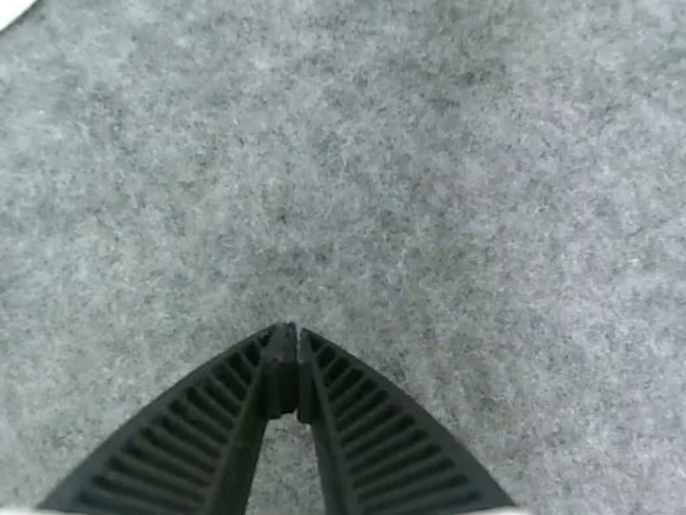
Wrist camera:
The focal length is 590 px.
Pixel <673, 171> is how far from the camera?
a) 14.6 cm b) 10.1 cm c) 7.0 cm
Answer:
a
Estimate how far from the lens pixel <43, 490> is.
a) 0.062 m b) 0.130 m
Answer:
b
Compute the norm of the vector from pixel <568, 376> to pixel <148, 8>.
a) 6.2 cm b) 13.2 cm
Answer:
b
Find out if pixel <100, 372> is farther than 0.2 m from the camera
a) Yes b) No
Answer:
b
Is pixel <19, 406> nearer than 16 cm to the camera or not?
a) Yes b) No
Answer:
a
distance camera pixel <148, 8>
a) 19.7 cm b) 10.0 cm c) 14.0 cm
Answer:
c
